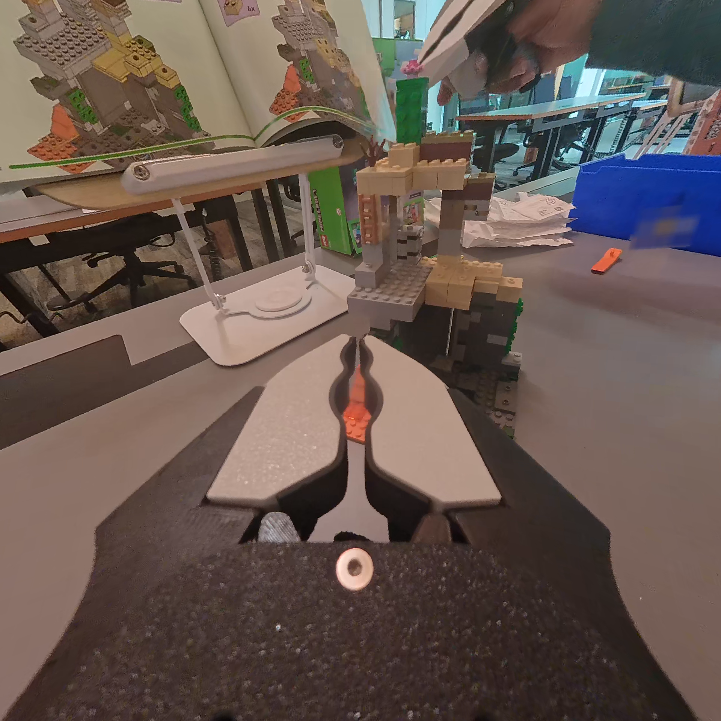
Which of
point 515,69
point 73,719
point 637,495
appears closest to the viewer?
point 73,719

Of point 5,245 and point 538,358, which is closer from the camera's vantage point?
point 538,358

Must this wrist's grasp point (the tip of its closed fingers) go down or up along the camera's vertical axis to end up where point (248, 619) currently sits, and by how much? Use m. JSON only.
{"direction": "down", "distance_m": 0.046}

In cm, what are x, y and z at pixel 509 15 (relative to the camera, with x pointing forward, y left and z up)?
(25.0, -12.3, 28.5)

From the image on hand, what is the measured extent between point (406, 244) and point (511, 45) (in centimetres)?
22.7

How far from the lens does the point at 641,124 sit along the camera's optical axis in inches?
166.59

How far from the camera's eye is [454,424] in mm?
82

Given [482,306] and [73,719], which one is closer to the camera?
[73,719]

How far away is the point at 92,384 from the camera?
0.312 m

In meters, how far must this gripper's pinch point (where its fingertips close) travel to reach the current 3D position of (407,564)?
0.104

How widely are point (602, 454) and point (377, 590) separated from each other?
236mm

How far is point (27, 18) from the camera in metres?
0.203

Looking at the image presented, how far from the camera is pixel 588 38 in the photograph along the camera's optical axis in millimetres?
279

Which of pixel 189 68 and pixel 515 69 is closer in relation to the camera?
pixel 189 68

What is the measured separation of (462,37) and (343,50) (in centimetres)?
11.9

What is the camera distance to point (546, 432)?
0.229 m

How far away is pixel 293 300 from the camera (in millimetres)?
393

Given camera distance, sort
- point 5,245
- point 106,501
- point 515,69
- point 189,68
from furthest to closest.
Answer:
point 5,245 > point 515,69 > point 189,68 > point 106,501

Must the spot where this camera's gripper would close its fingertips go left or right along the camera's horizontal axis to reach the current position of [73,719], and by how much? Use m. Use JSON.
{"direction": "left", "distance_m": 0.032}

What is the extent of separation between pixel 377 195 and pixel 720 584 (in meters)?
0.280

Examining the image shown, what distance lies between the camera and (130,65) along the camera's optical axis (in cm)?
23.0

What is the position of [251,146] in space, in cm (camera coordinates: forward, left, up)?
(28.3, 10.2, 20.0)

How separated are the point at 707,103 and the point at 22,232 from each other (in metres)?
1.942

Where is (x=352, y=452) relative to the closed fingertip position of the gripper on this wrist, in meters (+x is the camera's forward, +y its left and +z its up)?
(0.085, 0.005, -0.079)

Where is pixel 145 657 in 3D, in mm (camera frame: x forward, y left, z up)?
(40, 28, -39)

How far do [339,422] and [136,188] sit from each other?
28.5cm

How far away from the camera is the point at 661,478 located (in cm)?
19.6
